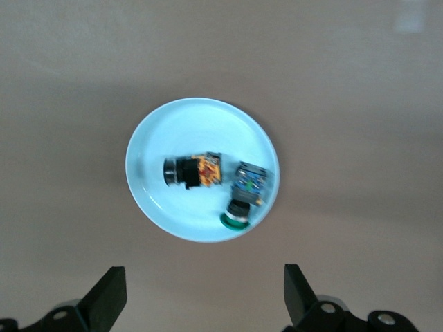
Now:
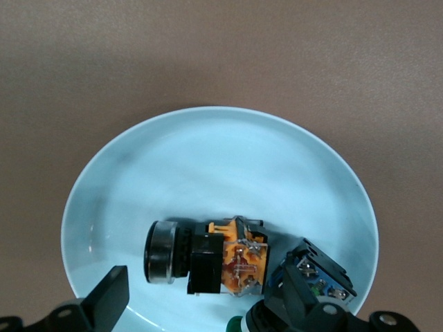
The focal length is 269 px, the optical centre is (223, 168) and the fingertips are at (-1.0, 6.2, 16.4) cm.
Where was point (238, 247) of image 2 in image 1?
[205, 162]
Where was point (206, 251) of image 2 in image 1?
[190, 166]
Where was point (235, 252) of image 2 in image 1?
[204, 165]
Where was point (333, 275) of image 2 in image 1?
[257, 172]
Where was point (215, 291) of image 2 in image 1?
[197, 185]
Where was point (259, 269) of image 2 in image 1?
[217, 172]
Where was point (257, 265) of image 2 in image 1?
[216, 170]
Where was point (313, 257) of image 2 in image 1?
[245, 168]
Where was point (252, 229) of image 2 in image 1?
[213, 155]
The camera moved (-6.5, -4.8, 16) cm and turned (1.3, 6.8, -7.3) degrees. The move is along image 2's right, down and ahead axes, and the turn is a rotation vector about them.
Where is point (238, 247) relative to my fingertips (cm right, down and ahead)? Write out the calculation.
Match in image 1: (205, 162)
Lens distortion: small
Corrected for the turn = (205, 162) rotated by (-1.3, -6.8, 7.3) degrees = (173, 164)
Parallax in y = 164 - 247 = -83 px
Pixels from centre = 164 - 168 = -4 px
Depth = (focal length · move down - pixels from centre · move ahead) / parallax = (269 · (-4.8) - (-4) · 16) / (-83) = (-1291.2 - (-64)) / (-83) = -1227.2 / (-83) = 14.8 cm
Right of the camera = (x - centre x) · depth / focal length = (238 - 223) · 14.8 / 269 = 0.8 cm
Down from the camera = (y - centre y) · depth / focal length = (247 - 168) · 14.8 / 269 = 4.3 cm
From the fingertips = (right, down, depth) - fingertips = (0.8, 4.3, 14.8) - (-1.0, 6.2, 16.4) = (1.8, -1.9, -1.6) cm
Would closing now pinch that exact spot? no
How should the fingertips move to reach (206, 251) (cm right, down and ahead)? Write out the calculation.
Match in image 1: (190, 166)
Lens distortion: small
Corrected for the turn = (190, 166) rotated by (-1.3, -6.8, 7.3) degrees = (157, 166)
Parallax in y = 166 - 251 = -85 px
Pixels from centre = 166 - 168 = -2 px
Depth = (focal length · move down - pixels from centre · move ahead) / parallax = (269 · (-4.8) - (-2) · 16) / (-85) = (-1291.2 - (-32)) / (-85) = -1259.2 / (-85) = 14.8 cm
Right of the camera = (x - centre x) · depth / focal length = (206 - 223) · 14.8 / 269 = -0.9 cm
Down from the camera = (y - centre y) · depth / focal length = (251 - 168) · 14.8 / 269 = 4.6 cm
From the fingertips = (right, down, depth) - fingertips = (-0.9, 4.6, 14.8) - (-1.0, 6.2, 16.4) = (0.1, -1.6, -1.6) cm
Would closing now pinch that exact spot? maybe
